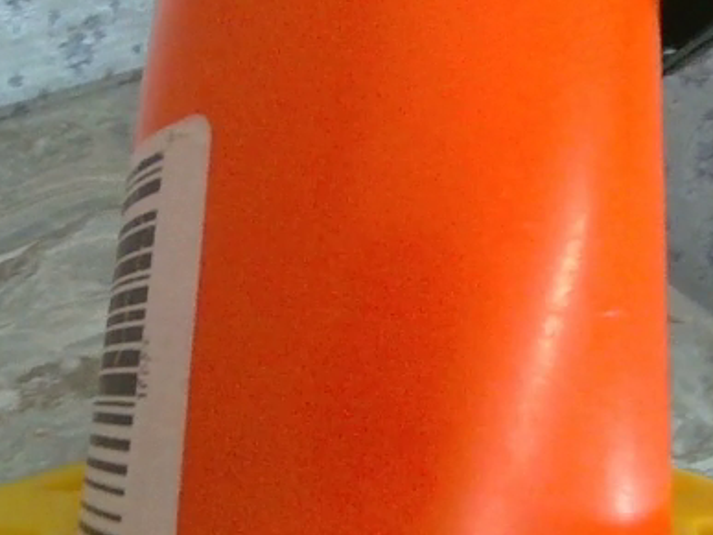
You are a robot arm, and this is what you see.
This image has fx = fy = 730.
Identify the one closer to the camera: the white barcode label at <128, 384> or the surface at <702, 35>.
the white barcode label at <128, 384>

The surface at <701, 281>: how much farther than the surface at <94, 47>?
roughly 13.9 cm

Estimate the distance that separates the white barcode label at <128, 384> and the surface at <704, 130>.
roughly 68.2 cm

